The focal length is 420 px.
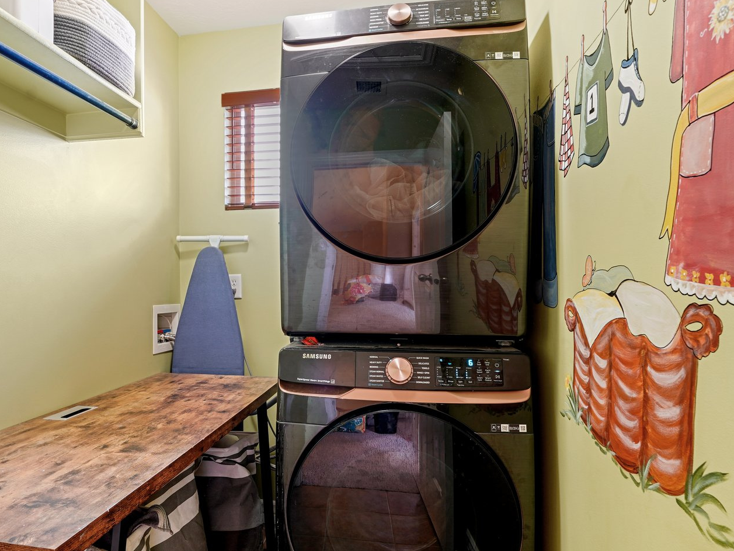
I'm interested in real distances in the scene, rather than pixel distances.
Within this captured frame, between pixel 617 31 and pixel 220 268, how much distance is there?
1720mm

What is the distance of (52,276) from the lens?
1.31 meters

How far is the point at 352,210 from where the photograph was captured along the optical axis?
47.6 inches

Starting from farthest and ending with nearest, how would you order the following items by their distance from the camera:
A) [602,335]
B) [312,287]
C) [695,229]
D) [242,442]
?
[242,442] > [312,287] > [602,335] > [695,229]

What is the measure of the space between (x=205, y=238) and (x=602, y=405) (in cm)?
186

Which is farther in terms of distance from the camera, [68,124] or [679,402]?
[68,124]

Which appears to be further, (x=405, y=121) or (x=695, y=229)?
(x=405, y=121)

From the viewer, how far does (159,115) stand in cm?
204

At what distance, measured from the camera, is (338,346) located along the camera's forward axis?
3.88 feet

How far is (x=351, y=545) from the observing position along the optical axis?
1124mm

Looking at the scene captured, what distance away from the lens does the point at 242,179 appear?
225cm

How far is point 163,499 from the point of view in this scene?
120 centimetres

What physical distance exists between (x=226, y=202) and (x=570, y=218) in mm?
1717

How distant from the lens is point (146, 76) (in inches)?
75.1

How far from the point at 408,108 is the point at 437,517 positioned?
1102 millimetres

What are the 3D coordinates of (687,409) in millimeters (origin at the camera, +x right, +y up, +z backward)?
(468, -203, -712)

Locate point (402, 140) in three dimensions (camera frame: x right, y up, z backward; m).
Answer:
(0.08, 0.37, -1.21)

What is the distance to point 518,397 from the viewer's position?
1156 millimetres

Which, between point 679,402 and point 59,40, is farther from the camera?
point 59,40

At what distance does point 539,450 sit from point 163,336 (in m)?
1.69

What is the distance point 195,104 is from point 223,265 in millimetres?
964

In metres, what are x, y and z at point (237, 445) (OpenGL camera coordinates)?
(-0.54, -0.69, -1.63)

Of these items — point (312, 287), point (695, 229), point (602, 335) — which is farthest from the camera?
point (312, 287)
